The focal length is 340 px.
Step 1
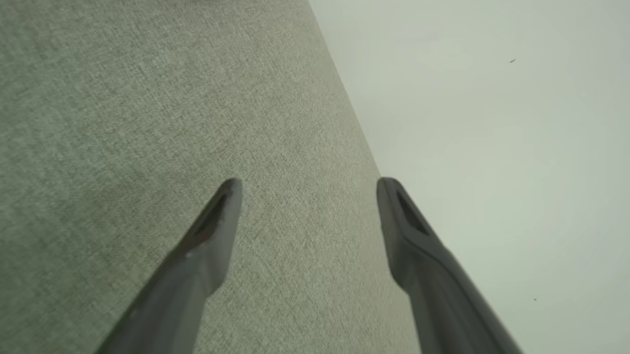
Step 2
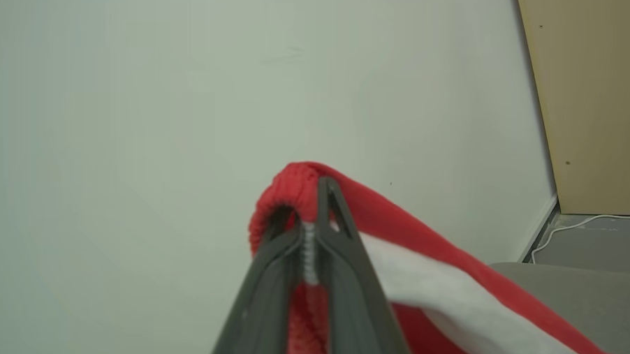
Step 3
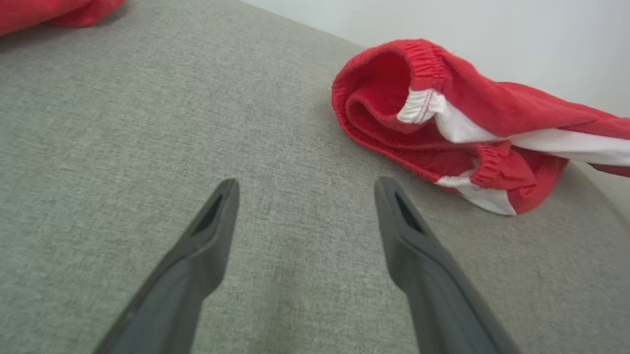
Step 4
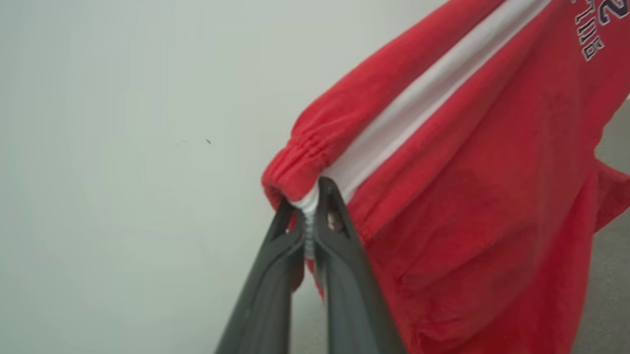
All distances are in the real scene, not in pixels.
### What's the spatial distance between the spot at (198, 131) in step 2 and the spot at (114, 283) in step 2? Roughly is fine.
18 centimetres

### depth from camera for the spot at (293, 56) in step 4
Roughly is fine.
48 centimetres

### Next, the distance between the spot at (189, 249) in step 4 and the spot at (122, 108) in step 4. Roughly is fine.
21 centimetres

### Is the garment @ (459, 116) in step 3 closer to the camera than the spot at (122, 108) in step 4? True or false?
true

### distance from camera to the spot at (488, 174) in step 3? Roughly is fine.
19 centimetres

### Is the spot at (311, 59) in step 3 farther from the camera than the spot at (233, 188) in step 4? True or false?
false

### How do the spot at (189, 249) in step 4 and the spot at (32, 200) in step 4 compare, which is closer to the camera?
the spot at (32, 200) in step 4

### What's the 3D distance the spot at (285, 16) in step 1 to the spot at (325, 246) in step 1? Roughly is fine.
19 centimetres

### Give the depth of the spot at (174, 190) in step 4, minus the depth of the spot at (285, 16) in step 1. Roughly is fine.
18 centimetres

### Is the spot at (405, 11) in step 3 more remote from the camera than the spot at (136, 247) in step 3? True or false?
true

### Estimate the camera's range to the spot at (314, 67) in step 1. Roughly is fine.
30 centimetres

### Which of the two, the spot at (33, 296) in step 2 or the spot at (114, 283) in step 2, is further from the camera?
the spot at (114, 283) in step 2

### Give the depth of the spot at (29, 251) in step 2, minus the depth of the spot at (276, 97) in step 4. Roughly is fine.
-20 centimetres

